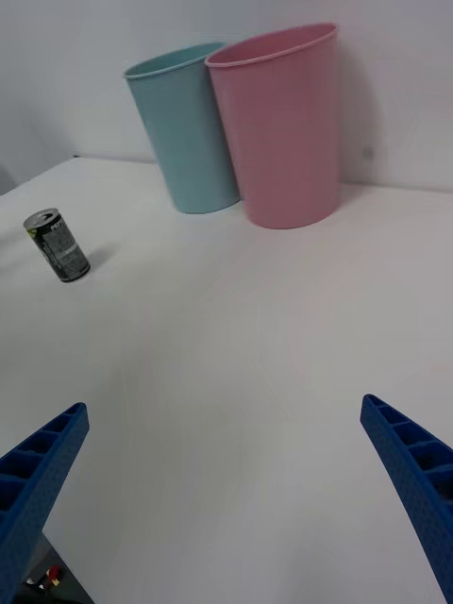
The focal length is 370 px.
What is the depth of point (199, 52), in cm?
57.7
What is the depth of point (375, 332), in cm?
36.7
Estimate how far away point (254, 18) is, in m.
0.520
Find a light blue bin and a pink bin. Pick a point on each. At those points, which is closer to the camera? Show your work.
Light blue bin: pixel (185, 127), depth ≈ 54.6 cm
Pink bin: pixel (281, 124), depth ≈ 44.4 cm
Comparison: 44.4 < 54.6
Closer: pink bin
